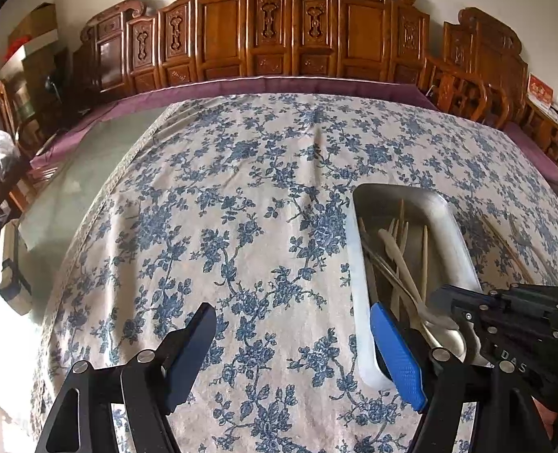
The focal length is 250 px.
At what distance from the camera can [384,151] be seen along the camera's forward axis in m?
0.404

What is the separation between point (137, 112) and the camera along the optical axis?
1.973ft

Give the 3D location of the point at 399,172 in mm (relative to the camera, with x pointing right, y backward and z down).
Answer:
(193, -366, -90)

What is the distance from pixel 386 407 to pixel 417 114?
0.644 m

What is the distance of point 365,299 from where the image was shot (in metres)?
0.183

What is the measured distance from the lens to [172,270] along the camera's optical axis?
0.263m

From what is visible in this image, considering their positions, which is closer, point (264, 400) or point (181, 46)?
point (264, 400)

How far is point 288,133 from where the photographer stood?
0.444 m

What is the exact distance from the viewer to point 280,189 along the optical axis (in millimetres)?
339

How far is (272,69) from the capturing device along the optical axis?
107.2cm

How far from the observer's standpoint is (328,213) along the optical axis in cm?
31.0

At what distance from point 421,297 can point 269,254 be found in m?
0.171

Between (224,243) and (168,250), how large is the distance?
7.1 cm

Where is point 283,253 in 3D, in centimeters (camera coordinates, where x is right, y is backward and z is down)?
(0.5, -27.3, 2.9)

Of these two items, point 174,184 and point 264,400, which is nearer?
point 264,400

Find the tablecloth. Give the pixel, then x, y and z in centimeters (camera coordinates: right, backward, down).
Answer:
[253,191], at (-3.5, -33.9, -4.8)

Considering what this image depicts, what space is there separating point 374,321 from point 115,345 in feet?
0.824

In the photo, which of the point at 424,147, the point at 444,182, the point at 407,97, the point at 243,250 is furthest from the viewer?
the point at 407,97
